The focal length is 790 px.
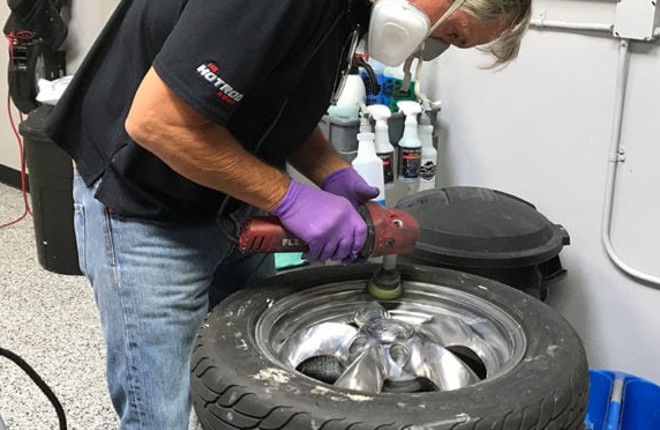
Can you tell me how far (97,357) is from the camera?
8.00 feet

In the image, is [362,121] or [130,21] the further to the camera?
[362,121]

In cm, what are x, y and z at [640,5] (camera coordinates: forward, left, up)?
(186, -73, 49)

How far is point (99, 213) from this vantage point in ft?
4.14

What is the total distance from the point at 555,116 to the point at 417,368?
114 cm

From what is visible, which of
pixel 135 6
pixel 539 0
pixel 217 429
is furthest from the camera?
pixel 539 0

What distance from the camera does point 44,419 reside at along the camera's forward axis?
2130 millimetres

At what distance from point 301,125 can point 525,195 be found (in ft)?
3.74

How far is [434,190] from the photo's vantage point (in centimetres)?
204

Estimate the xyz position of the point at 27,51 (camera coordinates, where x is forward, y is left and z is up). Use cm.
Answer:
(312, 120, 65)

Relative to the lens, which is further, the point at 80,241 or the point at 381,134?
the point at 381,134

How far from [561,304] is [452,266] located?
1.95 ft

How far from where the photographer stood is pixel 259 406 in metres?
0.93

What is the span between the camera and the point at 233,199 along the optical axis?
4.10 feet

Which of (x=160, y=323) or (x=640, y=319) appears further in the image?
(x=640, y=319)

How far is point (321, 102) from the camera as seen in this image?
4.08 ft

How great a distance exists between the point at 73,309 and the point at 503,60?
1.90 m

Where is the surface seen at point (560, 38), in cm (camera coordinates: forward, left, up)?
(205, -60, 46)

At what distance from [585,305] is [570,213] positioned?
264 millimetres

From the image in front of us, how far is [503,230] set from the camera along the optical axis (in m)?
1.85

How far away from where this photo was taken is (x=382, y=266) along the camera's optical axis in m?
1.27

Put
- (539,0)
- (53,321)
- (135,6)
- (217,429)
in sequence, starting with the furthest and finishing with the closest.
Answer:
(53,321) → (539,0) → (135,6) → (217,429)

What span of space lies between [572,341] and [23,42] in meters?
2.70
